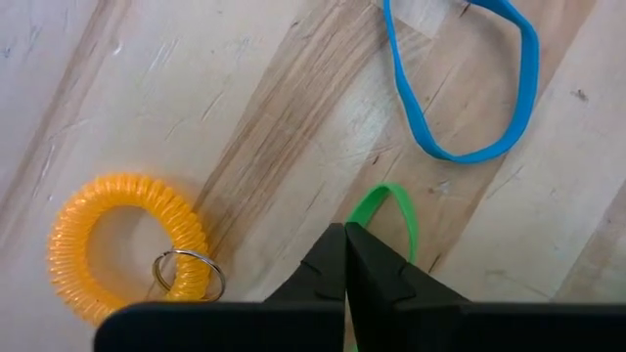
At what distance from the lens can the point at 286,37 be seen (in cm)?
10.4

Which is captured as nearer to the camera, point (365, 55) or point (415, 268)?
point (415, 268)

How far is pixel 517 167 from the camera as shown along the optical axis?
4.37 inches

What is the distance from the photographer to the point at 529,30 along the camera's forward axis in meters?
0.100

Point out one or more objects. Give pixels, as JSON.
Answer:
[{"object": "blue band", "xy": [469, 89]}, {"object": "green rubber band", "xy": [396, 209]}, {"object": "key ring", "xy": [128, 245]}]

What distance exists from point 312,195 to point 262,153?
0.073 feet

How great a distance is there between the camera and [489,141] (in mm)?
110

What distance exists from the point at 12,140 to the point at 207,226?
0.070 metres

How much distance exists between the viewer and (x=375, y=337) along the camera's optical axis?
70 mm

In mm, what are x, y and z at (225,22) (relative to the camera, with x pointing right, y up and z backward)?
(-30, 51, -103)

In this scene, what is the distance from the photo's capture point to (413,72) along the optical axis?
0.349 ft

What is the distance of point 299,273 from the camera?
0.069m

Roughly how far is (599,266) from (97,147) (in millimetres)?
183

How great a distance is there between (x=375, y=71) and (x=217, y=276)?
0.089m

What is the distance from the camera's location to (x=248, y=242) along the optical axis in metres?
0.110

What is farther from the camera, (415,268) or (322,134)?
(322,134)

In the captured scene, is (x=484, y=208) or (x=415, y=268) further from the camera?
(x=484, y=208)

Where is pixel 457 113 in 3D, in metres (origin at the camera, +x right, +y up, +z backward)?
(0.049, 0.022, -0.108)
